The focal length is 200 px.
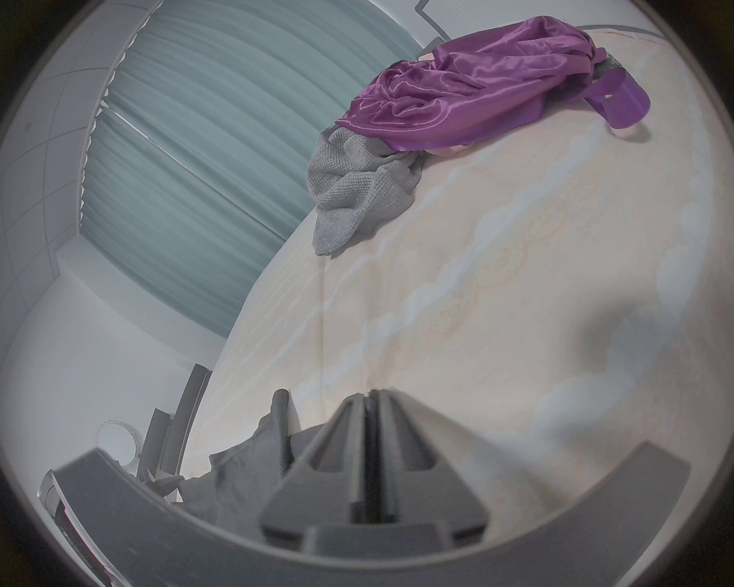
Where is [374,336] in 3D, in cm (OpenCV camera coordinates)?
(0.5, 2.5, 11.1)

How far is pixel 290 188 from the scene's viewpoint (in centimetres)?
127.7

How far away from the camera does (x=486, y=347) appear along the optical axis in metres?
0.064

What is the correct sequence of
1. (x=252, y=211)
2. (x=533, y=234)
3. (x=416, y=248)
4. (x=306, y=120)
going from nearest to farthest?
1. (x=533, y=234)
2. (x=416, y=248)
3. (x=306, y=120)
4. (x=252, y=211)

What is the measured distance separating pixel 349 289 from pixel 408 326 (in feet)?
0.255

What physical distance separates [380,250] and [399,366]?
10.1cm

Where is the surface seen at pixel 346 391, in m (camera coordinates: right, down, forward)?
(-0.011, 0.055, 0.104)

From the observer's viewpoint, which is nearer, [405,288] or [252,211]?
[405,288]

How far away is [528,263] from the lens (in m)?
0.066

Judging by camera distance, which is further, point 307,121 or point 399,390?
point 307,121

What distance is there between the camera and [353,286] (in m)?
0.162

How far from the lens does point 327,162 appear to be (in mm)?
191

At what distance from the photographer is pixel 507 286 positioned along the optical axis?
6.9 centimetres

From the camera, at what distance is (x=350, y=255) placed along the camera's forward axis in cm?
20.1

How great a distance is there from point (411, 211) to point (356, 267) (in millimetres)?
68

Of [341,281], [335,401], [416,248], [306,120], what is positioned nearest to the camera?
[335,401]

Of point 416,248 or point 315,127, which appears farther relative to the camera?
point 315,127

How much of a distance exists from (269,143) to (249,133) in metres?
0.168

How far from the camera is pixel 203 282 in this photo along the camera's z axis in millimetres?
1717

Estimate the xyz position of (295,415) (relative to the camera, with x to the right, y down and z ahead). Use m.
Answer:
(-0.051, 0.088, 0.125)

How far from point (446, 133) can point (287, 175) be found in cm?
143.8

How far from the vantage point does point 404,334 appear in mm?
97

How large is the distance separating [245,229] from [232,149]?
63.0 cm
